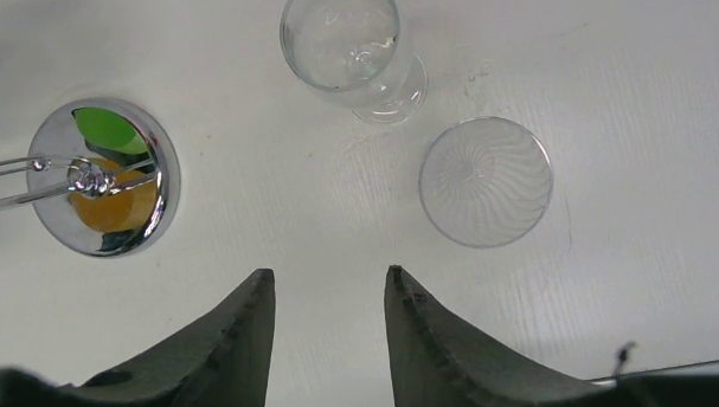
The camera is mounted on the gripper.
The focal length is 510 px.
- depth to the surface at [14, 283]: 19.3 inches
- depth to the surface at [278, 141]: 17.2 inches
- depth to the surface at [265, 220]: 17.5 inches
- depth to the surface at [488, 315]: 16.8 inches
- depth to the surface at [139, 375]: 2.8 inches
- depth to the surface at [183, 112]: 17.5 inches
